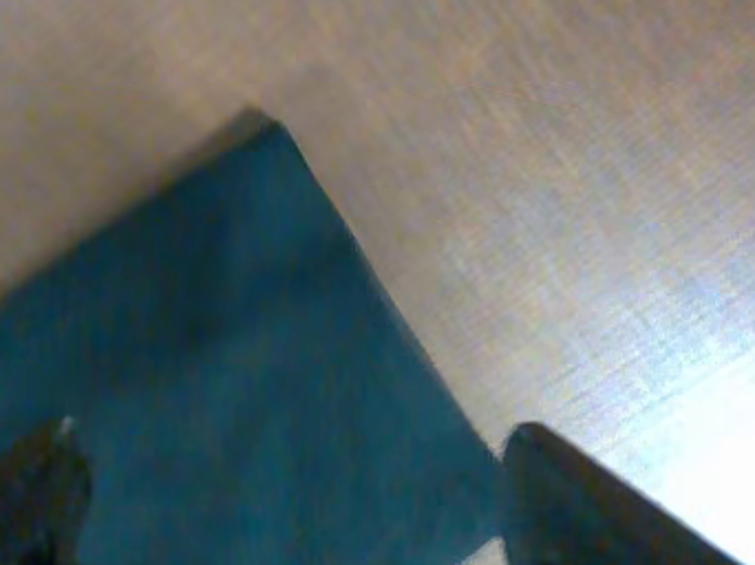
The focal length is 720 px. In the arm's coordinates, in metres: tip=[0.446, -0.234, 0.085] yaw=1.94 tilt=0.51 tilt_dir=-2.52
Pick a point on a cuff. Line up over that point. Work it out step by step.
Cuff: at (230, 349)
Spot straight below the gripper: (339, 353)
Offset right in the picture ≈ -0.029 m
Offset up in the picture ≈ 0.000 m
Picture right, in the arm's axes = (cos(yaw), sin(yaw)) = (cos(1.94), sin(1.94)) = (-0.361, 0.933)
Picture up, in the arm's axes = (-sin(yaw), cos(yaw)) = (-0.933, -0.361)
Move = offset right × picture right + offset up × picture up = -0.029 × (-0.361, 0.933) + 0.000 × (-0.933, -0.361) = (0.010, -0.027) m
Goal = tip + move = (0.446, -0.234) + (0.010, -0.027) = (0.456, -0.261) m
Length of the move = √(0.010² + (-0.027)²) = 0.029 m
Lined up already (within 0.02 m)? 0.029 ≥ 0.02, so no
